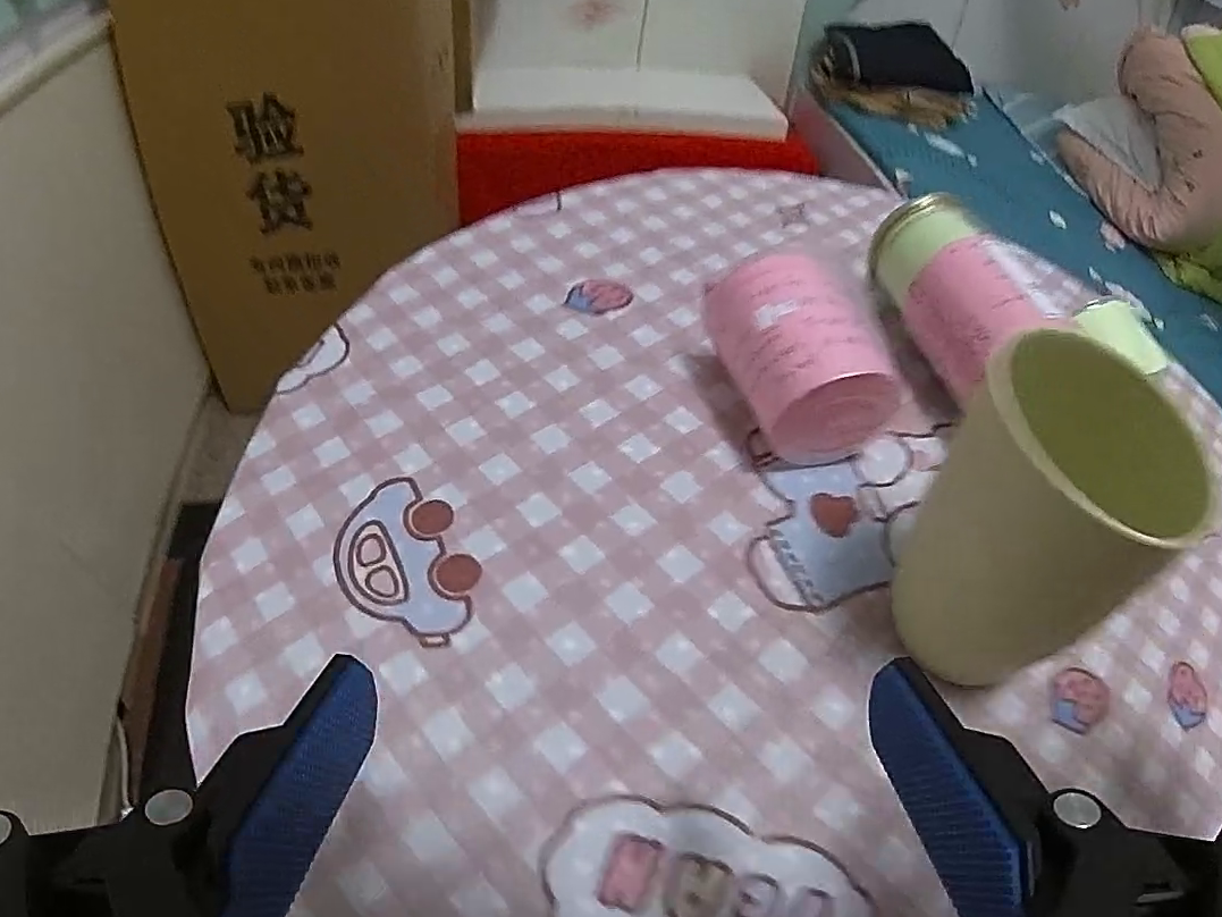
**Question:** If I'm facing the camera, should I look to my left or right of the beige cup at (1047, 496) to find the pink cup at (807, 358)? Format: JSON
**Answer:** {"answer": "right"}

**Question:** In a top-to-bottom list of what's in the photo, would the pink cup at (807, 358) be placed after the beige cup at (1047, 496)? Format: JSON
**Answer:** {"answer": "no"}

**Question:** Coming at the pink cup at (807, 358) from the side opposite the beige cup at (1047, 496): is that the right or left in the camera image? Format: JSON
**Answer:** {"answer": "left"}

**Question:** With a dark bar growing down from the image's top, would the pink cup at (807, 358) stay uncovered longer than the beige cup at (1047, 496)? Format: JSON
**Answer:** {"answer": "no"}

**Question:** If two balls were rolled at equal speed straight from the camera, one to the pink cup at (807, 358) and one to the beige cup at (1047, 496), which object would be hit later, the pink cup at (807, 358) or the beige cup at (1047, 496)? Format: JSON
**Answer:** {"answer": "the pink cup"}

